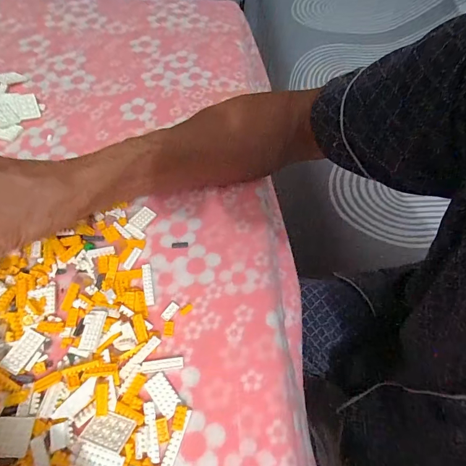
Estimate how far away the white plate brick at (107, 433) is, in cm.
24.5
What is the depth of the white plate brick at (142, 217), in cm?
34.6
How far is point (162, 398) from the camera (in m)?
0.260
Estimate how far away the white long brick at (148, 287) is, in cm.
31.2
